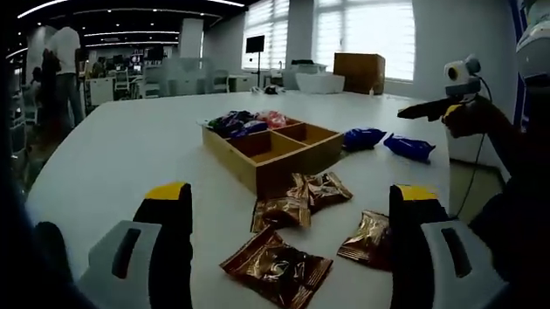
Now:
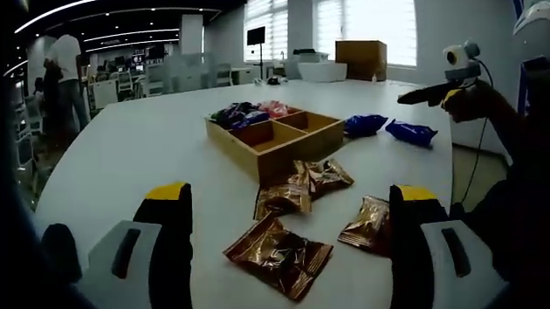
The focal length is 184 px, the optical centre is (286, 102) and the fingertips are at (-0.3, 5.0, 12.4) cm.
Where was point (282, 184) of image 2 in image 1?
[281, 197]
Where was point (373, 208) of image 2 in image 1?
[372, 222]
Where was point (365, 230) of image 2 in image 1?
[364, 245]
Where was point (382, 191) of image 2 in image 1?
[381, 205]
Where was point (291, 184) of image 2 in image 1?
[289, 197]
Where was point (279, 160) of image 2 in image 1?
[278, 172]
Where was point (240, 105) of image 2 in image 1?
[238, 113]
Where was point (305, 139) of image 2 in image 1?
[305, 151]
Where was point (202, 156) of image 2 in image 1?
[197, 164]
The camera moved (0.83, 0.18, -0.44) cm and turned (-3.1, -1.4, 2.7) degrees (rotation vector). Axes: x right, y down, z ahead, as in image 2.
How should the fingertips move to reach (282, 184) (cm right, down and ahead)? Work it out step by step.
Same point in image 1: (281, 197)
Lens distortion: small
Without the rotation = (281, 197) rotated by (3.1, 1.4, -2.7) degrees = (290, 185)
Parallax in x = 290 − 282 = 8 px, too small to triangulate
Depth ≈ 19.6 cm
Right of the camera ≈ -0.5 cm
Down from the camera ≈ 9.4 cm
From the fingertips = (right, down, depth) − fingertips = (-0.5, 9.4, 19.6) − (-0.3, 5.0, 12.4) = (-0.2, 4.4, 7.2) cm
Between the fingers? no
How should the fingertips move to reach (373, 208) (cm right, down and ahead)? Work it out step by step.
Same point in image 1: (372, 222)
Lens distortion: too large to triangulate
Depth ≈ 15.8 cm
Right of the camera ≈ 9.4 cm
Down from the camera ≈ 11.4 cm
From the fingertips = (right, down, depth) − fingertips = (9.4, 11.4, 15.8) − (-0.3, 5.0, 12.4) = (9.7, 6.4, 3.4) cm
Between the fingers? no
